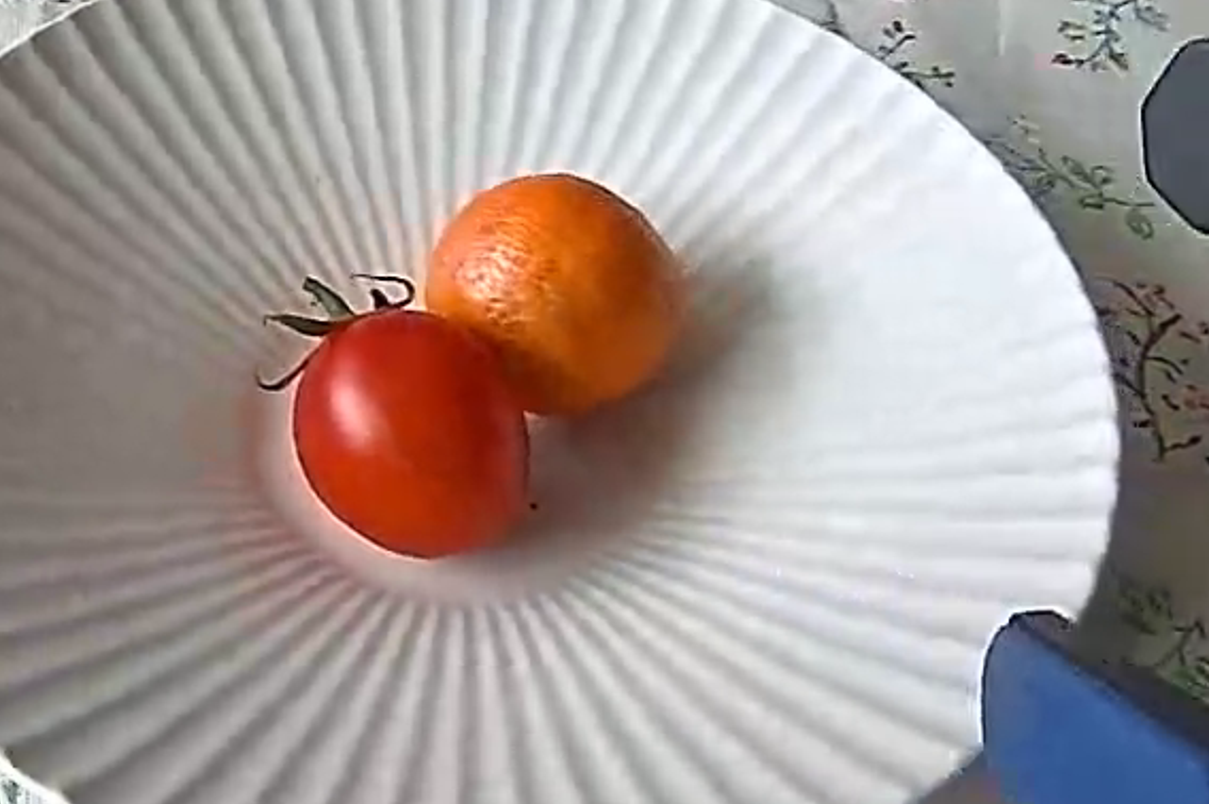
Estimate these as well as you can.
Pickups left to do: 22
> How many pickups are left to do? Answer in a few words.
22 pickups
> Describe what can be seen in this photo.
A red tomato with a green stem and a round orange citrus fruit sit touching each other on a ribbed plate. The plate rests on a cloth or cover printed with small branches and leaves. Parts of the gripper show at the right edge.
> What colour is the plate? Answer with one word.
White
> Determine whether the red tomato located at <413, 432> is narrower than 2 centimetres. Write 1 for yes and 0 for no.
0
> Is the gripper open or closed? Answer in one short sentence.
The gripper is open.
